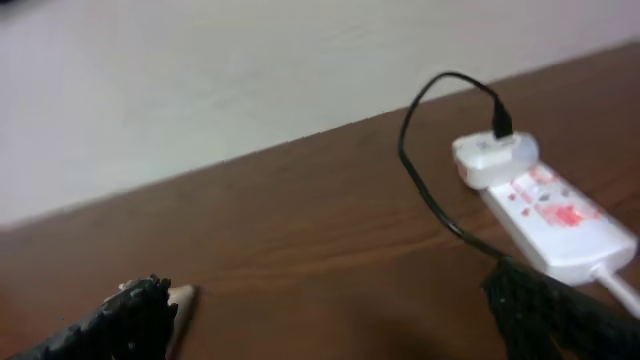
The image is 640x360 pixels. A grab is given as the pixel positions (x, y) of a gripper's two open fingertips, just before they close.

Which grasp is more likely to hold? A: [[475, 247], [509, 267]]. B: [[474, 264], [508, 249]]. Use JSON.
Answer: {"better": "B", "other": "finger_hits_object"}

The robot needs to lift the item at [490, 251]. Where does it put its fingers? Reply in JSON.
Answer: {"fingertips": [[450, 245], [476, 230]]}

